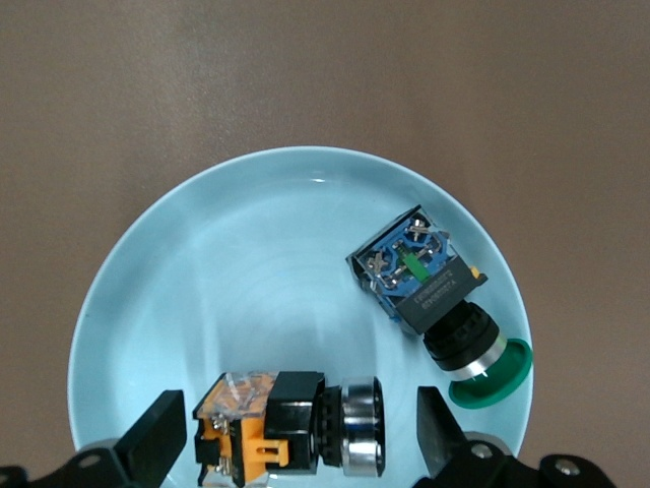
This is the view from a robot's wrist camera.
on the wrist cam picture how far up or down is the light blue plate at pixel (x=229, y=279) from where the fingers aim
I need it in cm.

Looks like 4.8 cm up.

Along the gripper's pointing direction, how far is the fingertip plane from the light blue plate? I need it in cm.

0.9 cm or so.

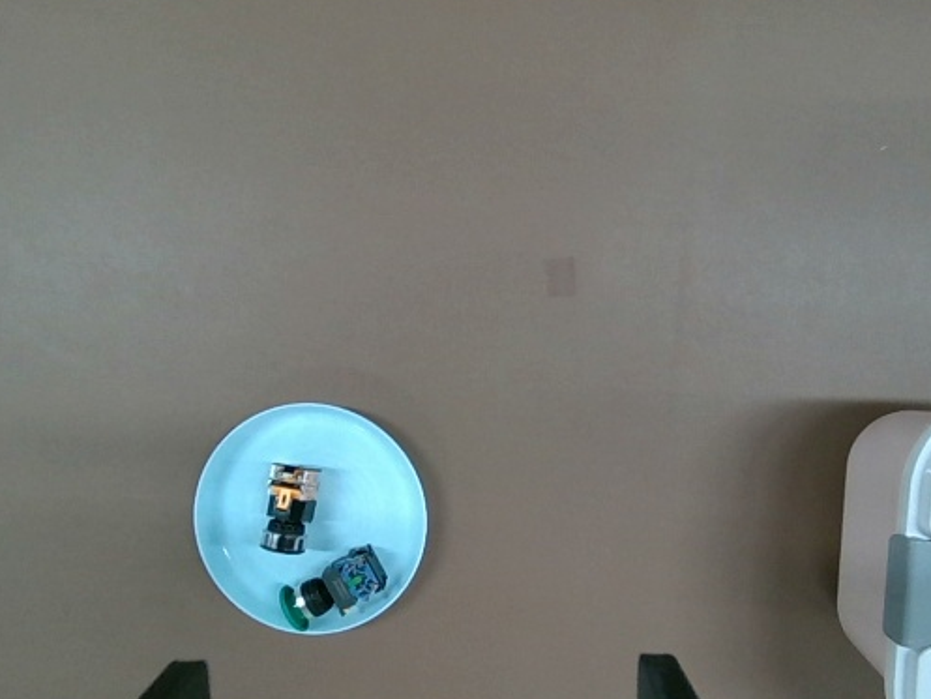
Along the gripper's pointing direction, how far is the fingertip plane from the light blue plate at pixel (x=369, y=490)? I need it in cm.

41.3 cm or so.

